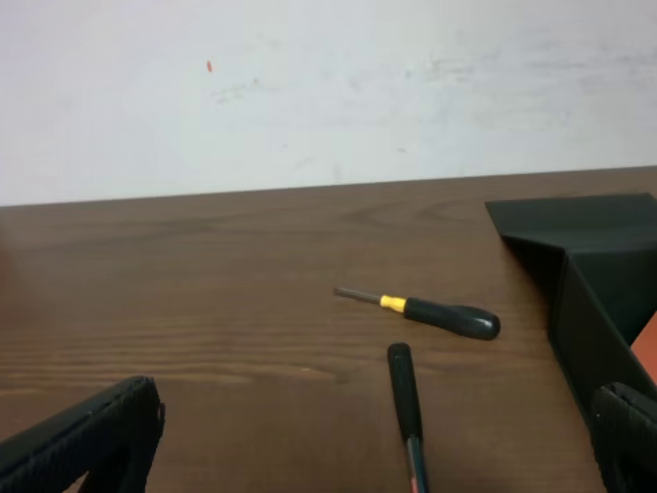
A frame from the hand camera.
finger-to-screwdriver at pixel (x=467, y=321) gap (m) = 0.260
